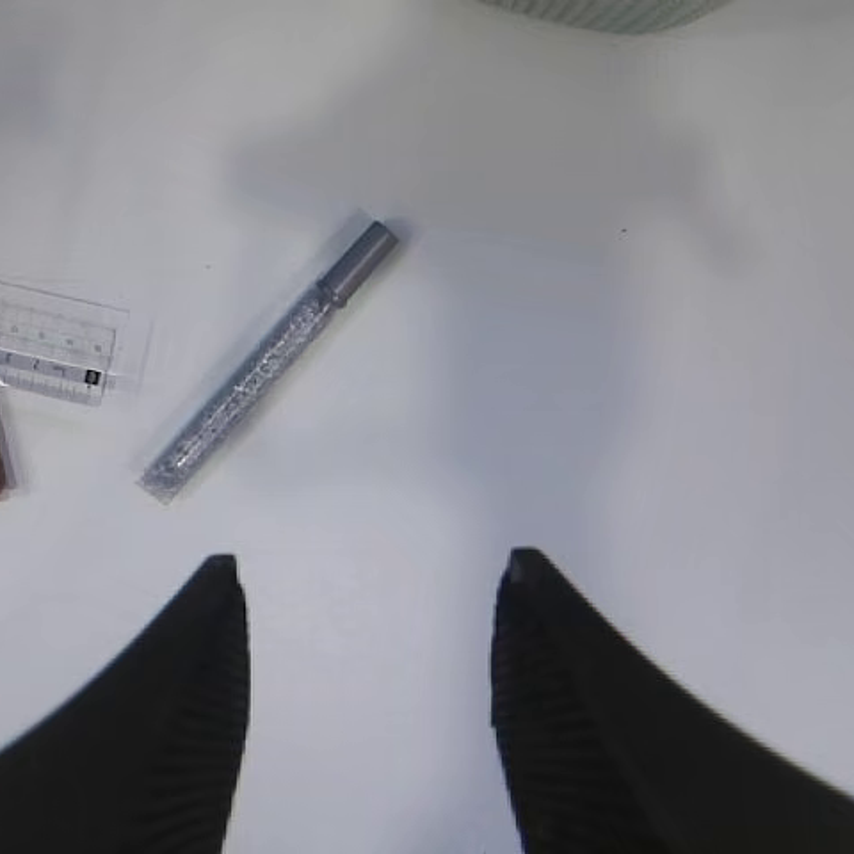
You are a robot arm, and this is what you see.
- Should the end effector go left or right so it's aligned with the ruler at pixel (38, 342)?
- Left.
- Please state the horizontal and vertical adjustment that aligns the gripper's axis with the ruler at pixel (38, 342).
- 11.8 centimeters left / 4.4 centimeters down.
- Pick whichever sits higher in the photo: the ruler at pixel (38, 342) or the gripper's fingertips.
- The ruler at pixel (38, 342).
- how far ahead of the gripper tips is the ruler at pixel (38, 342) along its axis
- Roughly 20.6 centimeters.
